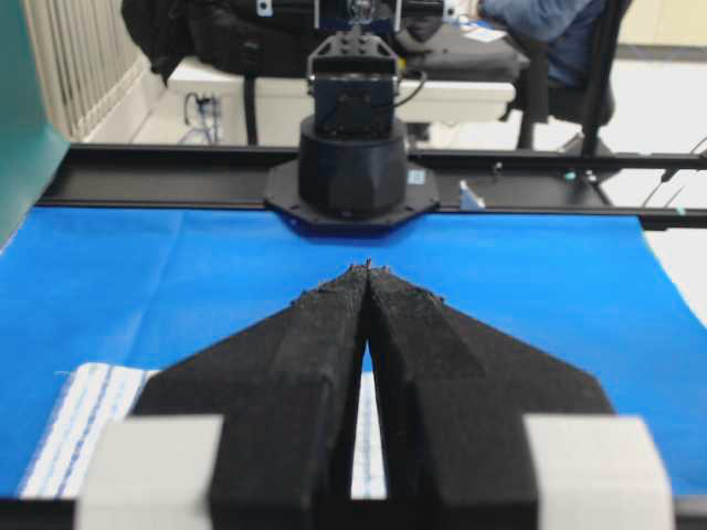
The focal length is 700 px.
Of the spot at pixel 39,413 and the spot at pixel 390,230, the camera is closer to the spot at pixel 39,413.
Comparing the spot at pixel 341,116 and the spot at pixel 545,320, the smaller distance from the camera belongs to the spot at pixel 545,320.
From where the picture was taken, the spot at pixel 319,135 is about seven hundred fifty millimetres away.
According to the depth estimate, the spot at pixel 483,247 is seven hundred forty-one millimetres from the camera.
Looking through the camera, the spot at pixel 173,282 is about six hundred eighty-three millimetres away.
